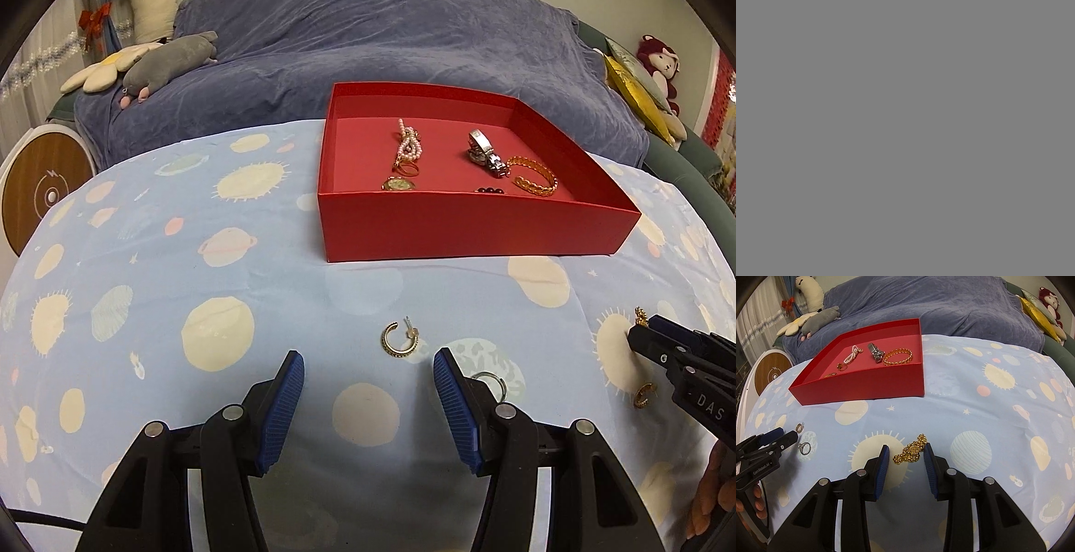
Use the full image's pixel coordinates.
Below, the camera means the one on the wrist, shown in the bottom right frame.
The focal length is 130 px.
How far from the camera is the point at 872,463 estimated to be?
3.33 inches

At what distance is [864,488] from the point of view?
2.39 inches

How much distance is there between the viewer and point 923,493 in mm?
99

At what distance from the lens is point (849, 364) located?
25.9cm

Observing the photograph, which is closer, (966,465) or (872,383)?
(966,465)

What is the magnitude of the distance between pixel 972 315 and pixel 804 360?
1337mm

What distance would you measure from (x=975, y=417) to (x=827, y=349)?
1.164ft

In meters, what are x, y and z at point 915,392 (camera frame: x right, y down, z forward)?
(0.013, -0.026, 0.163)

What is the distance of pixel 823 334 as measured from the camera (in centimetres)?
71.1

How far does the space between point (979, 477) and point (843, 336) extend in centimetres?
43.8

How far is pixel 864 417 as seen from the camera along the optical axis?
0.528 feet

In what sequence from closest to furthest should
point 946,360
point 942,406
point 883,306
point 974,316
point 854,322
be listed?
point 942,406, point 946,360, point 974,316, point 854,322, point 883,306

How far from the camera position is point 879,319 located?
63.5cm

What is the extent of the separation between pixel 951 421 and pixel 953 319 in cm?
72.9

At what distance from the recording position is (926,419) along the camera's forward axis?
0.147 m

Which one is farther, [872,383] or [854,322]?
[854,322]

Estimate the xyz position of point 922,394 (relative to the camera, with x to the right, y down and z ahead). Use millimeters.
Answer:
(21, -24, 164)
